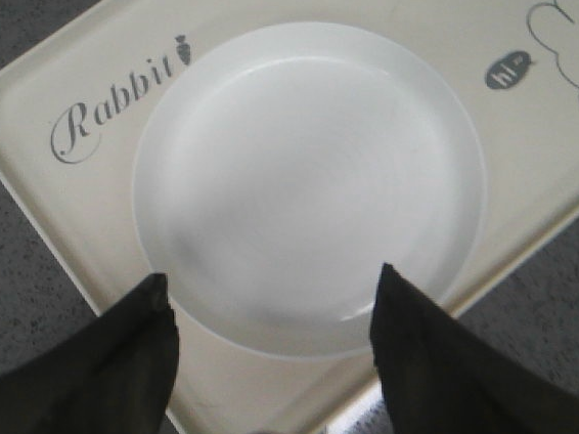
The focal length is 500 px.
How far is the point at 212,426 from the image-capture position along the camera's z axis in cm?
25.8

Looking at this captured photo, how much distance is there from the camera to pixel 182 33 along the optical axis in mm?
294

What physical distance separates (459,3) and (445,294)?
0.565 feet

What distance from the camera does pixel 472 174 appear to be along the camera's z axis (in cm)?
26.6

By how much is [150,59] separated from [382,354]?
0.781 ft

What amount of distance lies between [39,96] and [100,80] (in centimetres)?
3.6

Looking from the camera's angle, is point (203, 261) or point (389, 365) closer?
point (389, 365)

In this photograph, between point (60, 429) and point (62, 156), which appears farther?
point (62, 156)

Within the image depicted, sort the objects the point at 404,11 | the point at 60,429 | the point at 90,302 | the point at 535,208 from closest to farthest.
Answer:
the point at 60,429
the point at 90,302
the point at 535,208
the point at 404,11

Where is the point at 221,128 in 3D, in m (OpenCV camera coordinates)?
(-0.039, -0.050, 0.282)

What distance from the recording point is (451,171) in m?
0.273

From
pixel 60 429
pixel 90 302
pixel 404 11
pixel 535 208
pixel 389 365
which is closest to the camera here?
pixel 60 429

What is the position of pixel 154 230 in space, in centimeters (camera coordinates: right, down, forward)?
(-7.1, 0.7, 26.3)

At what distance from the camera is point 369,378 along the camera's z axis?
0.259 meters

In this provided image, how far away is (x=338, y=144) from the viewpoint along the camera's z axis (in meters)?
0.281

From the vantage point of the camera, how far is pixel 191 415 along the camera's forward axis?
0.258m

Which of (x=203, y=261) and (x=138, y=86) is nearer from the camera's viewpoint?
(x=203, y=261)

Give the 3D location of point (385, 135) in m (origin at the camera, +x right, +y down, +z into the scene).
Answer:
(0.054, -0.046, 0.281)

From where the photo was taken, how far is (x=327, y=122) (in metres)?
0.283

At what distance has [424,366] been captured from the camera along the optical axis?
94 millimetres

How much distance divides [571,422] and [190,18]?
287 mm

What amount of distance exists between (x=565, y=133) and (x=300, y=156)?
14.9 centimetres
